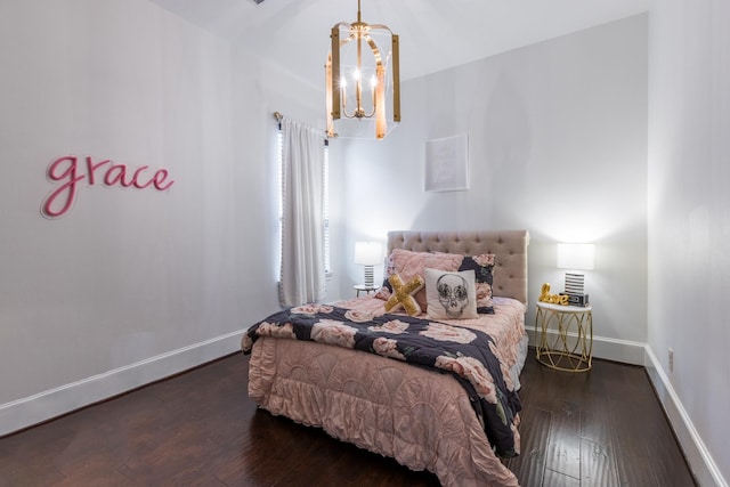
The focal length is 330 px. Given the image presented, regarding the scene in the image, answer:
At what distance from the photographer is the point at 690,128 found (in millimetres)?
1735

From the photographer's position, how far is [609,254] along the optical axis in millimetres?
2969

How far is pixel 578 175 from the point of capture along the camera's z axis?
308cm

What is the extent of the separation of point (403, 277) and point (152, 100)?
2.56 m

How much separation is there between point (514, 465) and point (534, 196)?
2441 mm

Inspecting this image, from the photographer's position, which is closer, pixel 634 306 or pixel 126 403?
pixel 126 403

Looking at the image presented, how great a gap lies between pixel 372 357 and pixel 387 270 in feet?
5.09

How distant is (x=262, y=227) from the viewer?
362 centimetres

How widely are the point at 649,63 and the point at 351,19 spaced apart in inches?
99.6

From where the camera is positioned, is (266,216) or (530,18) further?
(266,216)

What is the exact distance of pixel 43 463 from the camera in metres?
1.78

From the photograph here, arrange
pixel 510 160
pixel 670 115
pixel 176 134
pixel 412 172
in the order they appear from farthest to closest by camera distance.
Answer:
pixel 412 172 > pixel 510 160 > pixel 176 134 > pixel 670 115

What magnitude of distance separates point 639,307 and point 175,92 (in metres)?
4.43

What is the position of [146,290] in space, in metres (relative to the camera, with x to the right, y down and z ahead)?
(-1.77, 0.38, 2.69)

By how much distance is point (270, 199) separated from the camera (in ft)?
12.1

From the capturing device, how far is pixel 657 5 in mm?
2498

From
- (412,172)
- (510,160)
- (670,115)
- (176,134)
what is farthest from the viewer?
(412,172)

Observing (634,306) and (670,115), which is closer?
(670,115)

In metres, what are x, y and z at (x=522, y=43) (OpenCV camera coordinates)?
(1.56, -1.97, 3.26)

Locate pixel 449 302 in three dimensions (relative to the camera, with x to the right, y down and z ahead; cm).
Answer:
(62, 43, 241)

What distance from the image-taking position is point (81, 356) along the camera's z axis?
7.63ft

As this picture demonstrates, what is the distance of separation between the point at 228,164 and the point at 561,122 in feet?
10.7

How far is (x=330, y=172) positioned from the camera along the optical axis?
444cm
